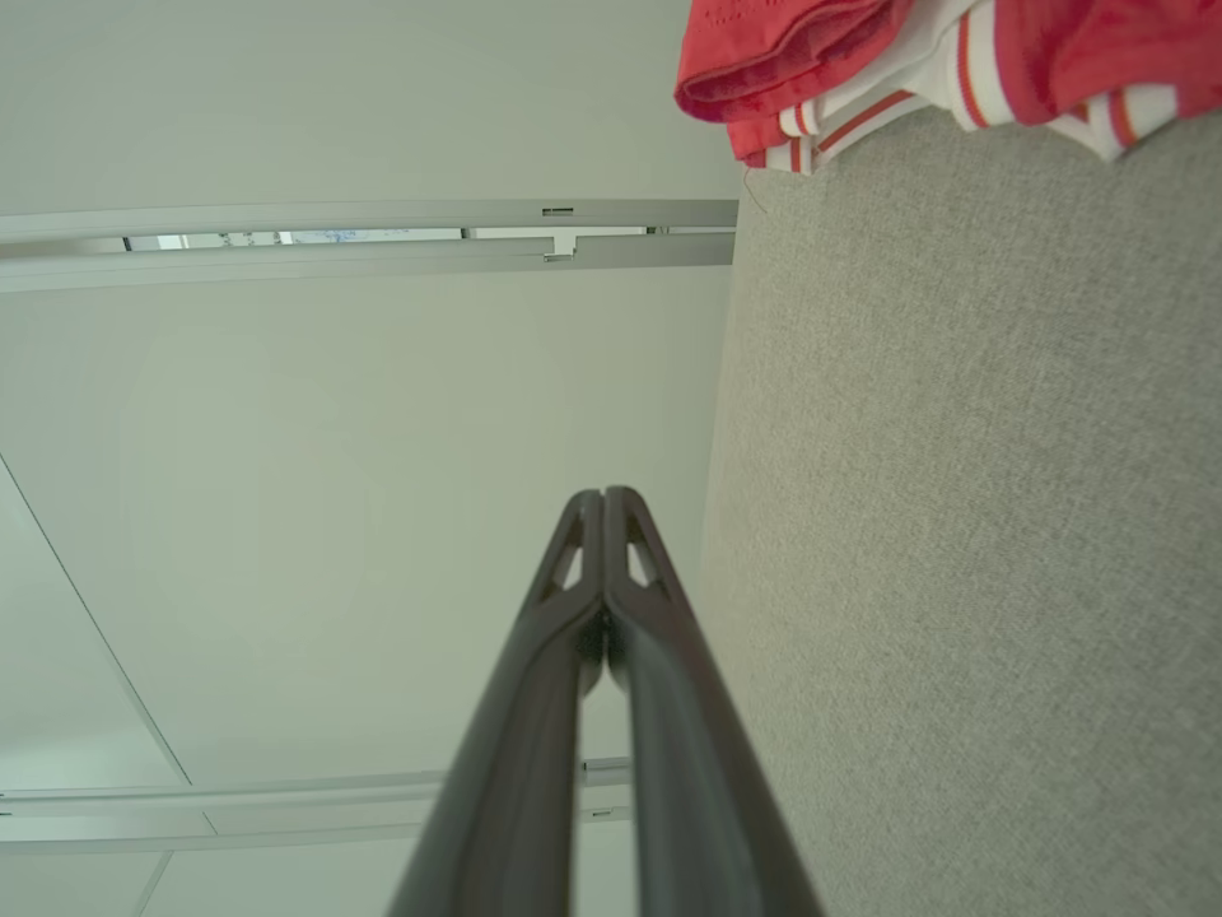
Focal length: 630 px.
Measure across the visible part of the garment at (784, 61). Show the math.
True size ≈ 5.9 cm
Edge pixels: (680, 61), (870, 61)
Size in pixels = 870 - 680 = 190 px
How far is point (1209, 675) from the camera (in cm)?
13.0
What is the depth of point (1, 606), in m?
0.974
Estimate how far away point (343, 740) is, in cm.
118.8
